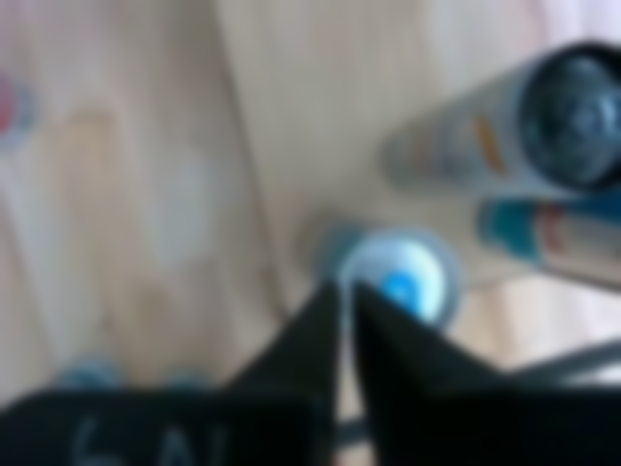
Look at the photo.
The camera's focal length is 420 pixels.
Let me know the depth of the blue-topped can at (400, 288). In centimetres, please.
16.4 cm

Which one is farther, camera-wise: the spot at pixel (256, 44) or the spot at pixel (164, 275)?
the spot at pixel (164, 275)

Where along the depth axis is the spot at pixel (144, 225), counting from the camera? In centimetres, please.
32.2 cm

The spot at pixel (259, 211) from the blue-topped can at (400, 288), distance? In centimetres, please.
18.9 cm

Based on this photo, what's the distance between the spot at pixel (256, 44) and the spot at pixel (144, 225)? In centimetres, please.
15.7 cm

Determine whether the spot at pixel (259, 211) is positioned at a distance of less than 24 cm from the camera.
no

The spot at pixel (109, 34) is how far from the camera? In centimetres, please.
30.9 cm

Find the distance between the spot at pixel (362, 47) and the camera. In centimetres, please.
29.1 cm

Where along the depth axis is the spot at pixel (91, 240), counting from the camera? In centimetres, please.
31.8 cm

